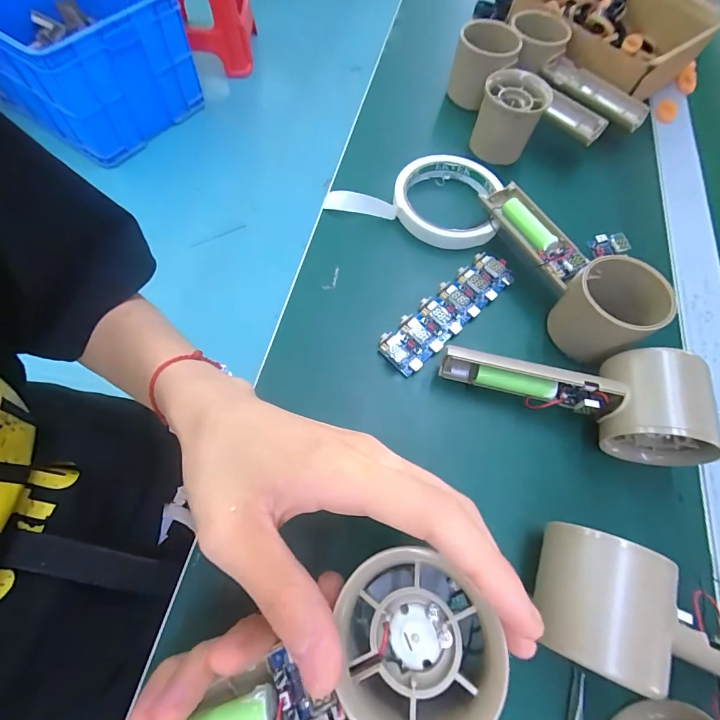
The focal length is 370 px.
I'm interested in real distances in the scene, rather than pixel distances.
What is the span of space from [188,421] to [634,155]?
45.4cm

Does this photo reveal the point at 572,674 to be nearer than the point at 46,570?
Yes

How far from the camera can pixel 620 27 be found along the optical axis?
415 mm

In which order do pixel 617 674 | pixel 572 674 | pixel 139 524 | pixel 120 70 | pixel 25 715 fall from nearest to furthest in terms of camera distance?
pixel 617 674 < pixel 572 674 < pixel 25 715 < pixel 139 524 < pixel 120 70

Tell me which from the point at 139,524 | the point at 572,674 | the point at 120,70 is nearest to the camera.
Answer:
the point at 572,674

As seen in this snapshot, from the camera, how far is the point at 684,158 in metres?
0.384

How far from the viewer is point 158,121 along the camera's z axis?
1.188 meters

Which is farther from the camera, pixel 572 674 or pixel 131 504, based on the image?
pixel 131 504

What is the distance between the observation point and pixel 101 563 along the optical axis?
0.274m

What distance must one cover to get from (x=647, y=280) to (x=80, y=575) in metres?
0.439

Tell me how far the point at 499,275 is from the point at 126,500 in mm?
374

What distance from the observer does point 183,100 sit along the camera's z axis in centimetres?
119.9

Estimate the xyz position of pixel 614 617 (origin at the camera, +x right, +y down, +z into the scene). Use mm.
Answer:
(111, 113, 164)

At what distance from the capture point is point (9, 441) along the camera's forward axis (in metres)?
0.236

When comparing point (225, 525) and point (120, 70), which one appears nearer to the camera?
point (225, 525)

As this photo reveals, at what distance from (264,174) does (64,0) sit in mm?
730

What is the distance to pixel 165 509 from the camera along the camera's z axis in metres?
0.320

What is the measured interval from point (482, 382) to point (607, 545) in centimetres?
10.7

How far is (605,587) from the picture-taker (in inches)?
6.66

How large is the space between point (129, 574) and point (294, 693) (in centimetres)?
20.0

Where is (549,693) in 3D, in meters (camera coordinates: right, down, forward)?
(0.099, 0.175, 0.196)

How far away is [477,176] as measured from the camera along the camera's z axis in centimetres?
32.9

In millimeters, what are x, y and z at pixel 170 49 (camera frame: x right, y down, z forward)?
(-545, -895, 1076)
